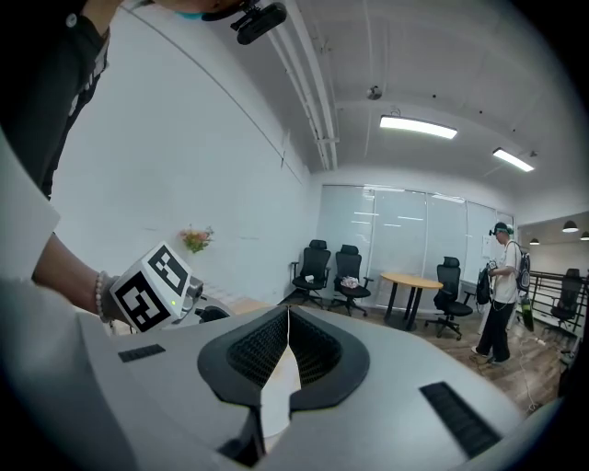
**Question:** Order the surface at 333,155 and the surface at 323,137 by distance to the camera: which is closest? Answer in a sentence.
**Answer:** In the comparison between the surface at 333,155 and the surface at 323,137, the closer to the camera is the surface at 323,137.

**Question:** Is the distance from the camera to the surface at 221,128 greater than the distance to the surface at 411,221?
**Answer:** no

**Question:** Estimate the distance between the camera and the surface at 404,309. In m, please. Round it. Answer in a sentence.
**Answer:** The surface at 404,309 lies at roughly 2.0 metres from the camera.

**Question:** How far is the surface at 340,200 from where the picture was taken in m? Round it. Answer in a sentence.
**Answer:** The surface at 340,200 appears at a camera distance of 2.6 metres.

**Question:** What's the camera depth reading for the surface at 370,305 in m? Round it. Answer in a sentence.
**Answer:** From the viewpoint of this photo, the surface at 370,305 is 2.3 metres away.

